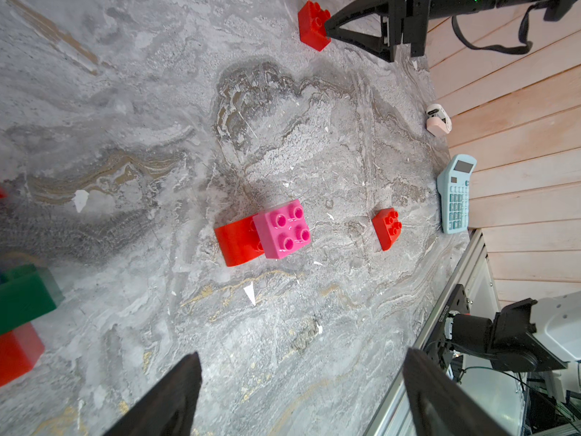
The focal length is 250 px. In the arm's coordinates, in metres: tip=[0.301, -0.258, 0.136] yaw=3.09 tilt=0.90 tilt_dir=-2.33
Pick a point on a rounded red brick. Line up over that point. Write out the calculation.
Rounded red brick: at (236, 244)
Spot straight below the gripper: (204, 315)
Gap right in the image: about 0.015 m
Gap up in the image: about 0.051 m
Image right, in the arm's axes = (cos(yaw), sin(yaw)) = (cos(3.09), sin(3.09)) = (-0.999, 0.052)
Image up, in the arm's axes = (-sin(yaw), cos(yaw)) = (-0.052, -0.999)
Move = gap right * image right + gap up * image up = 0.015 * (-0.999, 0.052) + 0.051 * (-0.052, -0.999) = (-0.018, -0.050) m
Goal = tip + move = (0.301, -0.258) + (-0.018, -0.050) = (0.283, -0.308) m
Distance to move = sqrt((-0.018)^2 + (-0.050)^2) = 0.053 m
Lined up to begin with (within 0.02 m)? 0.053 >= 0.02, so no
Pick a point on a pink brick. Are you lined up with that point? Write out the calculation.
Pink brick: at (281, 229)
Spot straight below the gripper: (204, 315)
Gap right in the image: about 0.031 m
Gap up in the image: about 0.059 m
Image right, in the arm's axes = (cos(yaw), sin(yaw)) = (cos(3.09), sin(3.09)) = (-0.999, 0.052)
Image up, in the arm's axes = (-sin(yaw), cos(yaw)) = (-0.052, -0.999)
Move = gap right * image right + gap up * image up = 0.031 * (-0.999, 0.052) + 0.059 * (-0.052, -0.999) = (-0.034, -0.057) m
Goal = tip + move = (0.301, -0.258) + (-0.034, -0.057) = (0.267, -0.315) m
Distance to move = sqrt((-0.034)^2 + (-0.057)^2) = 0.066 m
Lined up (within 0.02 m)? 0.066 >= 0.02, so no
